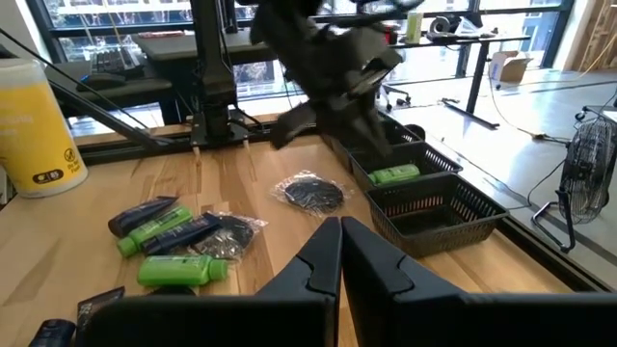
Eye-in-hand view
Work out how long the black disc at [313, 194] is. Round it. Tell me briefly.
Best guess, 4 inches.
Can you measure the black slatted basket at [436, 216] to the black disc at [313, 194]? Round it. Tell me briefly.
I get 8 inches.
